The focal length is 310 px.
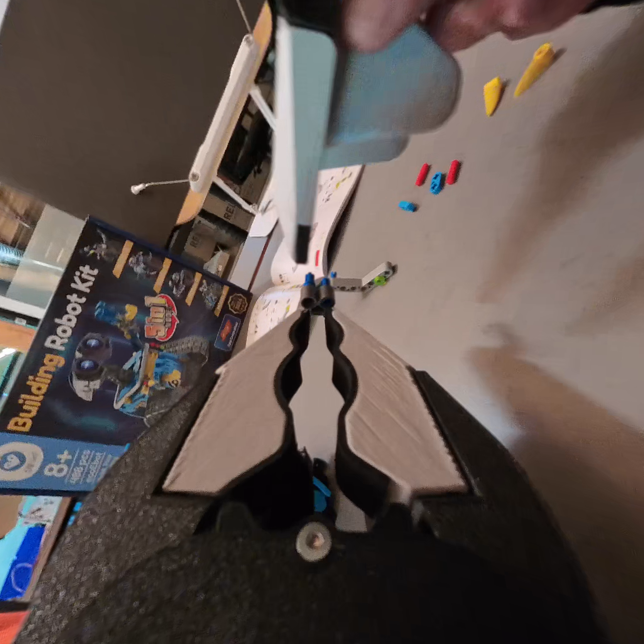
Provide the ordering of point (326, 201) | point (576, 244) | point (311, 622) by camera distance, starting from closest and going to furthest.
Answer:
point (311, 622), point (576, 244), point (326, 201)

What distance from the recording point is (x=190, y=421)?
0.076m

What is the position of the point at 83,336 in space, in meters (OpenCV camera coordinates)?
(-0.283, 0.018, 0.366)

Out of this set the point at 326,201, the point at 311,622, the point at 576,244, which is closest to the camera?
the point at 311,622

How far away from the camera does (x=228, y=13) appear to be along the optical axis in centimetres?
44.3

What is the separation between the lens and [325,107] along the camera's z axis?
9.6 centimetres

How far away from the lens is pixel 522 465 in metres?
0.118

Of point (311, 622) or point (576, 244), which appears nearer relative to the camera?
point (311, 622)

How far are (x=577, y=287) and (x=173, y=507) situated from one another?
157 millimetres

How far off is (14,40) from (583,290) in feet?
2.245

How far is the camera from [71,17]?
16.81 inches

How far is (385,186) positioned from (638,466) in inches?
9.86

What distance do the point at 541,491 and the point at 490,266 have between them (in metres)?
0.105

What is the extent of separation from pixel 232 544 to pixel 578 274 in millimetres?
154

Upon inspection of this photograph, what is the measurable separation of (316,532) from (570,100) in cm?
22.2

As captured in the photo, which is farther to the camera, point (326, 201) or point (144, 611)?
point (326, 201)

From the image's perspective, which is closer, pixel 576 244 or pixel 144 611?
pixel 144 611

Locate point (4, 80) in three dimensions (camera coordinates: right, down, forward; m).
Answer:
(-0.419, -0.317, 0.427)

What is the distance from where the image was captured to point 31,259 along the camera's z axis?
316.8 cm

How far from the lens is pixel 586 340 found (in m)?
0.118

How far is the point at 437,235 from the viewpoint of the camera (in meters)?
0.205

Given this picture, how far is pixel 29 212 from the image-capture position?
4844mm

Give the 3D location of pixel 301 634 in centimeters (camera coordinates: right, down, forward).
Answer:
(-0.3, 4.2, 3.9)
